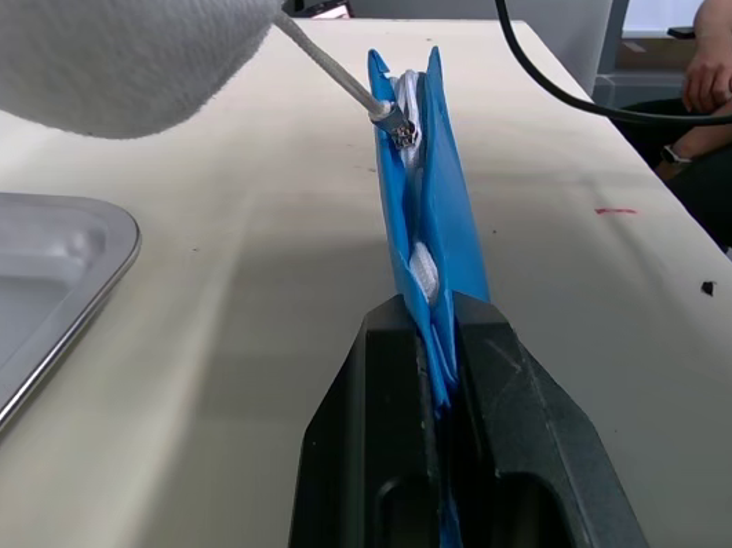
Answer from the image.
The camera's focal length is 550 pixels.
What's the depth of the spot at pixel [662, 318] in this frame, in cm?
19.9 cm

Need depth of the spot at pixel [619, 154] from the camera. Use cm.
31.9 cm

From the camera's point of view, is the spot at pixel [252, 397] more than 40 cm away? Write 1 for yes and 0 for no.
0

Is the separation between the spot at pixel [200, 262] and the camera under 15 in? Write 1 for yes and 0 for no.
1

